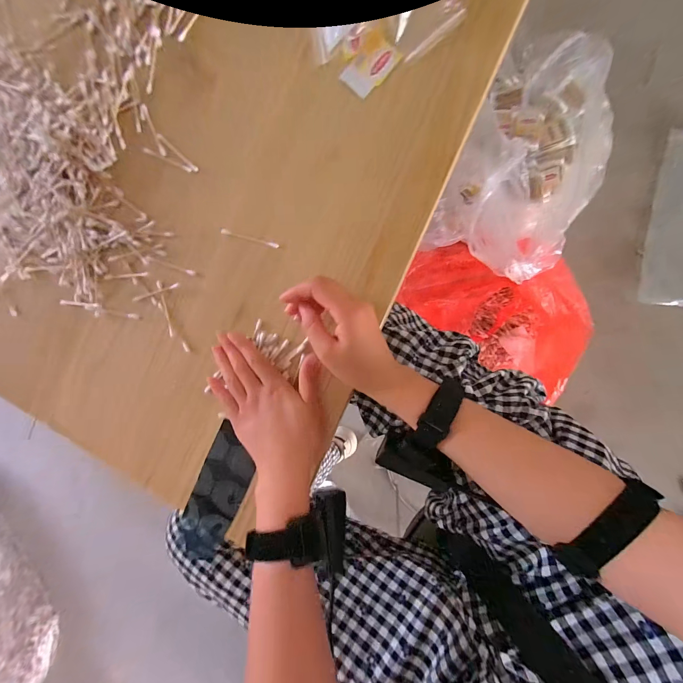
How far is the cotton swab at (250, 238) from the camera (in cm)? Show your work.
Edge pixels: (220, 230), (280, 247)
True span ≈ 7.1 cm
Span in pixels = √((280 − 220)² + (247 − 230)²) = 62 px
Focal length ≈ 310 px
Depth = focal length × true span ÷ span in pixels = 310 × 7.1 ÷ 62 = 35.5 cm
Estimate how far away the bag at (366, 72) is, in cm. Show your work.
Edge pixels: (349, 88), (392, 46)
True span ≈ 6.4 cm
Span in pixels = √((392 − 349)² + (88 − 46)²) = 60 px
Depth = focal length × true span ÷ span in pixels = 310 × 6.4 ÷ 60 = 33.1 cm
